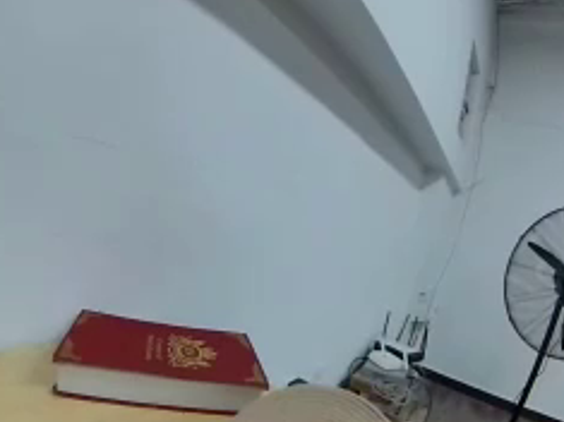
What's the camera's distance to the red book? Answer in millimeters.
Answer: 433
